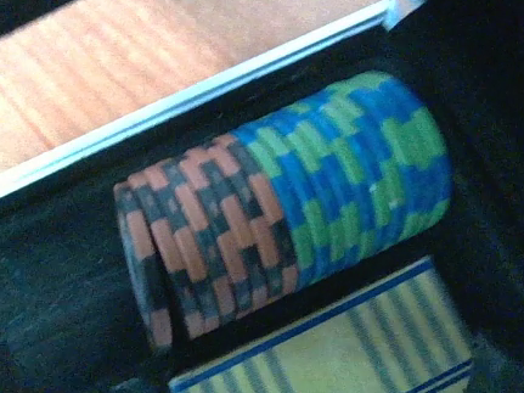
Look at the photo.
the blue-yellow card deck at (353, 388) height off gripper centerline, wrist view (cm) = down 1.2
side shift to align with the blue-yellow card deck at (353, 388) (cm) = right 2.4
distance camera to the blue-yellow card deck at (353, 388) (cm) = 10.1
